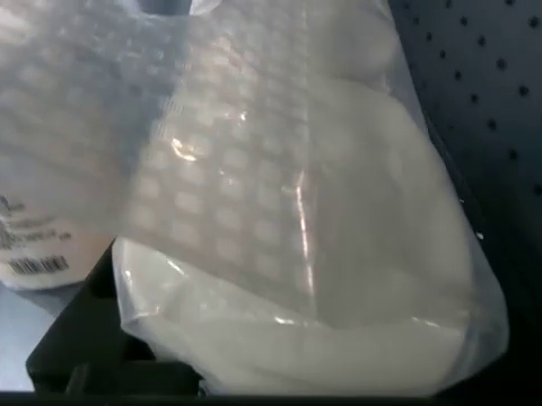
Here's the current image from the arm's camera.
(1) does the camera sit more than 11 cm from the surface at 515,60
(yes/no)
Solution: yes
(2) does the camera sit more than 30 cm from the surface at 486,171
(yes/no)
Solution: no
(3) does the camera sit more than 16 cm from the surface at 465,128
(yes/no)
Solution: yes
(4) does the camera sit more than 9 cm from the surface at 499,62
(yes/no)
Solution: yes
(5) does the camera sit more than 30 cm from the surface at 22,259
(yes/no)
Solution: no
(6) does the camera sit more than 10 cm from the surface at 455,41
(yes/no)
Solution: yes
